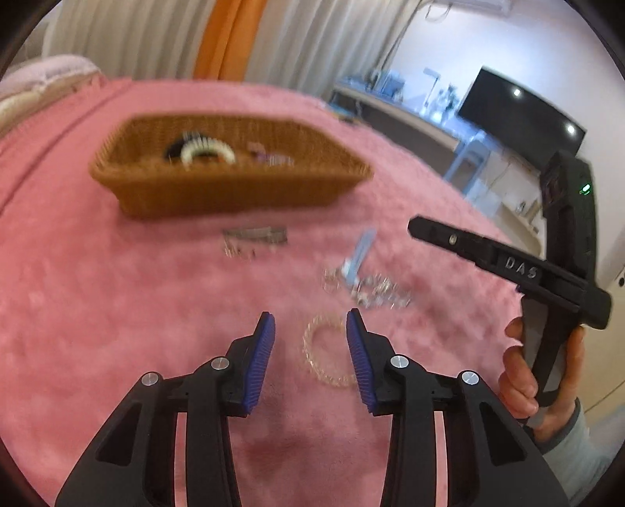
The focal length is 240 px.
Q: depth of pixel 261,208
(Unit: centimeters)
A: 23.6cm
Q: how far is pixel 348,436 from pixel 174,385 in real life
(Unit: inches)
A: 3.9in
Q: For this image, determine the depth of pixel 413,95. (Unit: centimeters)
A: 171.0cm
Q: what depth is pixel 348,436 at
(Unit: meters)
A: 0.109m
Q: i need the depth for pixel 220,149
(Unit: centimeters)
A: 20.7cm
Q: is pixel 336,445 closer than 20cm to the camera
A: yes
